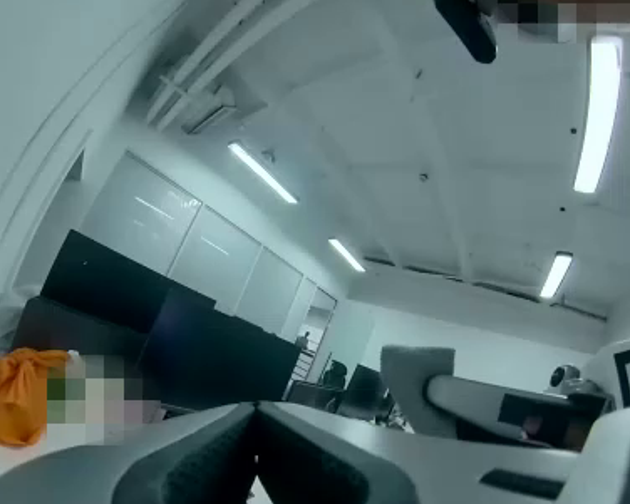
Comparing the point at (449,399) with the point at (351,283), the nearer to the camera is the point at (449,399).
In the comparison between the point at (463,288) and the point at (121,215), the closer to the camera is the point at (121,215).
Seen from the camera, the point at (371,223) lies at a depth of 4.42 m.
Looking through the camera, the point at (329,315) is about 5.70 m away.
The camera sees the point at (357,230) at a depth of 5.29 m.
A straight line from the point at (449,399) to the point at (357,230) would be 5.22 m long.
